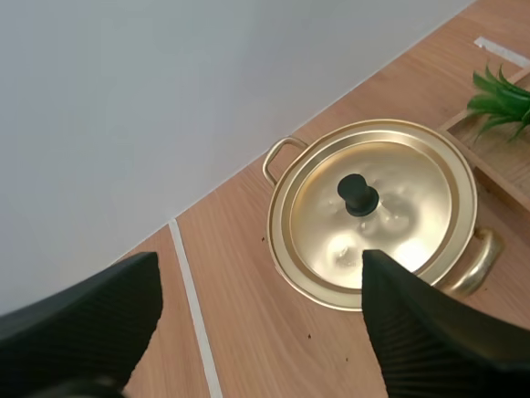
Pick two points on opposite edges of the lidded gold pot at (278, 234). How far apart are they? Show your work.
Actual size ≈ 16.8 cm
Opposite edges: (270, 248), (472, 175)
Size in pixels = √((472 - 270)² + (248 - 175)²) = 215 px
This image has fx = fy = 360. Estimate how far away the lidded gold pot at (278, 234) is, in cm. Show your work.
Distance = focal length × actual size / size in pixels = 360 × 16.8 / 215 = 28.1 cm
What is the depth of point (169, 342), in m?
0.38
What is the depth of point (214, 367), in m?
0.34
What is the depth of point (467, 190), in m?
0.26
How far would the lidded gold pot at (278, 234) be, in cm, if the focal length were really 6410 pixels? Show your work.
Distance = focal length × actual size / size in pixels = 6410 × 16.8 / 215 = 500.9 cm
